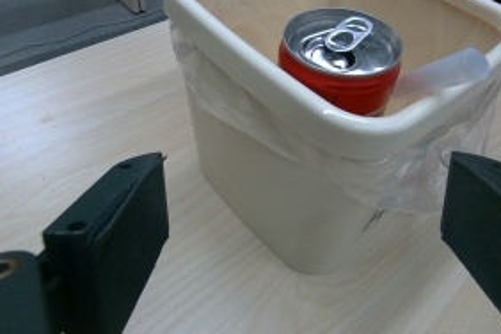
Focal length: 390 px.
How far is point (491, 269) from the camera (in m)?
0.080
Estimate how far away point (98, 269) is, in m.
0.066
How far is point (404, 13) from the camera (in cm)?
26.5
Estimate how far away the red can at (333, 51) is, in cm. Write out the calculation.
Real size ~ 5.5 cm
Opposite edges: (286, 27), (395, 82)
Size in the image = sqrt((395 - 286)**2 + (82 - 27)**2) = 122 px
Distance = focal length * real size / size in the image = 390 * 5.5 / 122 = 17.6 cm
